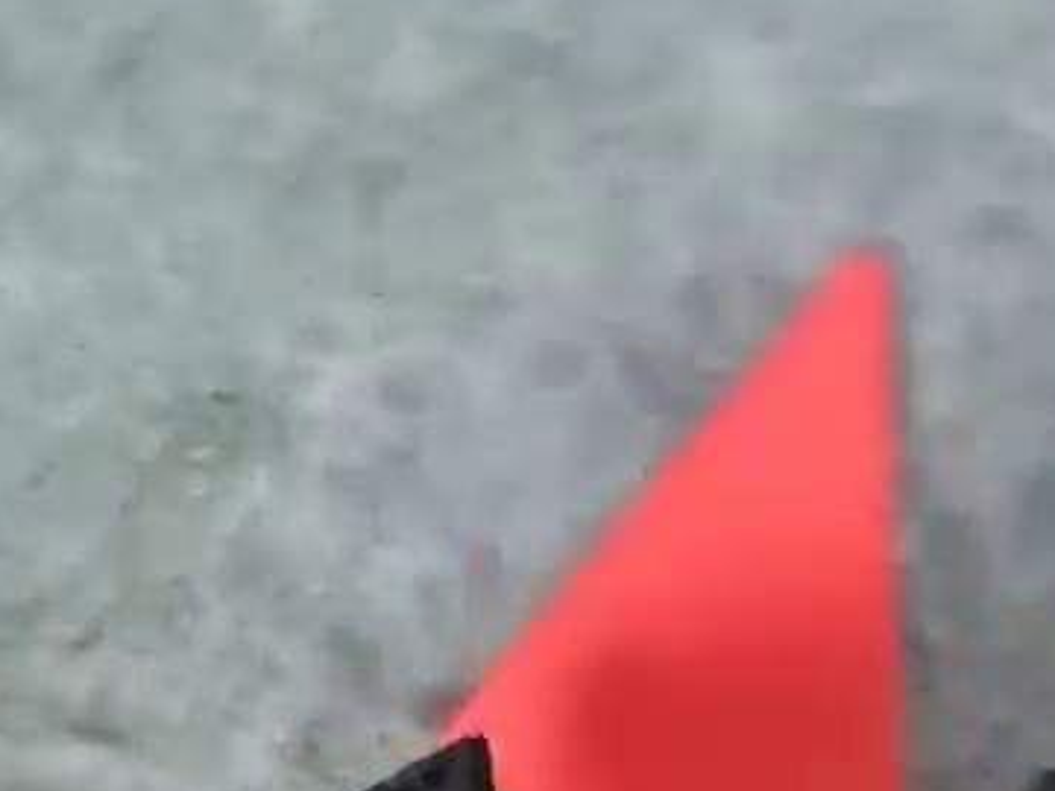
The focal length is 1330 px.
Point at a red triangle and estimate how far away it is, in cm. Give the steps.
Location: (690, 713)
Edge pixels: (481, 685), (900, 676)
Size in the image = sqrt((900 - 481)^2 + (685 - 676)^2) = 419 px
True size: about 4.7 cm
Distance = focal length * true size / size in the image = 1330 * 4.7 / 419 = 14.9 cm
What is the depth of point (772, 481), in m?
0.143
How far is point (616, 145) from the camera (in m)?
0.137
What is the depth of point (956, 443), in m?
0.144
